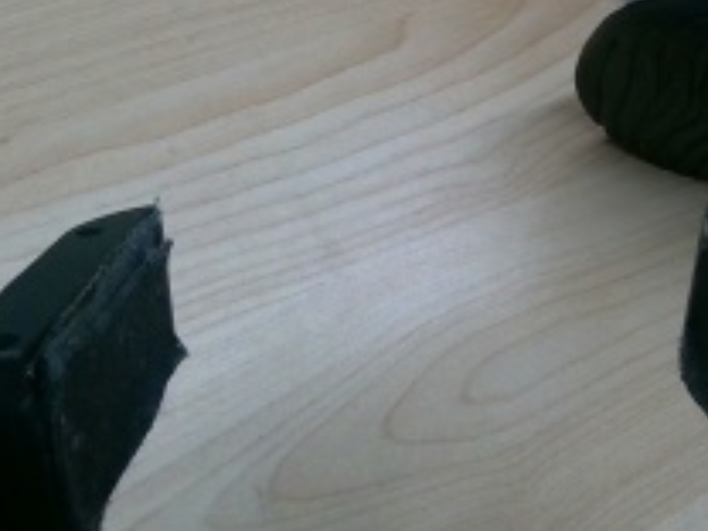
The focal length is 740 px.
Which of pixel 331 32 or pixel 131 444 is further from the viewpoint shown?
pixel 331 32

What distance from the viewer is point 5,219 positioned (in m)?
0.21

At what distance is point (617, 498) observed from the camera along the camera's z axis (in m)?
0.17

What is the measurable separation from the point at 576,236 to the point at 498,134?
4.2 centimetres

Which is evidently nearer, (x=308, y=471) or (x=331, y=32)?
(x=308, y=471)

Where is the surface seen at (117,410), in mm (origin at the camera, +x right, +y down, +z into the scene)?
(-28, 17, 89)

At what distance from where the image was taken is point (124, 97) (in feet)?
0.76

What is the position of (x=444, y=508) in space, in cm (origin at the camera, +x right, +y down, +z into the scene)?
(2.1, 5.5, 16.7)

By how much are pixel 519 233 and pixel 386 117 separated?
0.06 meters

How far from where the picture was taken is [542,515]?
0.547ft

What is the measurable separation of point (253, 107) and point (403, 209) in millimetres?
59

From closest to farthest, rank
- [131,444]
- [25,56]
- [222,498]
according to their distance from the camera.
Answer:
[131,444] < [222,498] < [25,56]

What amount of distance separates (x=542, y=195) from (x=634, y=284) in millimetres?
37

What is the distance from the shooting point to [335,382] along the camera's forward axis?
18.3cm

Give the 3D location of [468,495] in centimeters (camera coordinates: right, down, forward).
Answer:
(2.6, 5.3, 16.9)

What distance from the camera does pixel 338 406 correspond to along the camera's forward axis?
0.588ft

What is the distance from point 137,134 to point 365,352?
9.8cm

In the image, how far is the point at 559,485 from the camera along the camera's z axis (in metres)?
0.17

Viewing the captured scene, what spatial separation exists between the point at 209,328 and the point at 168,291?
0.09 m

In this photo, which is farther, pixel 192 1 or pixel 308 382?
pixel 192 1

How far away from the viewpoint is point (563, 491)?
170 mm

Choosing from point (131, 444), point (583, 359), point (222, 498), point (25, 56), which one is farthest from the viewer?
point (25, 56)

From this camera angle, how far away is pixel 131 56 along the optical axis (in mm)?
241
